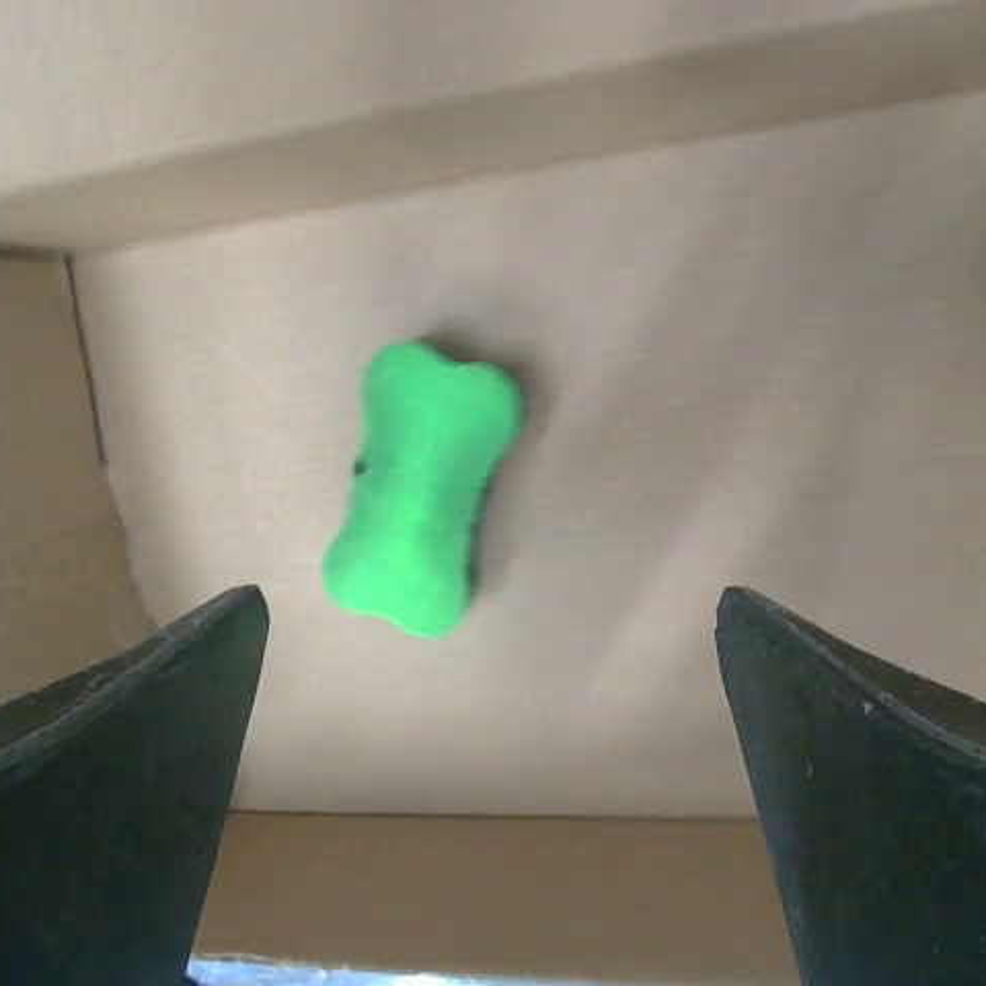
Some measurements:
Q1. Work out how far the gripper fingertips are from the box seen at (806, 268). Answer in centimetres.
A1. Straight-line range from the fingertips to the box seen at (806, 268): 11.1 cm.

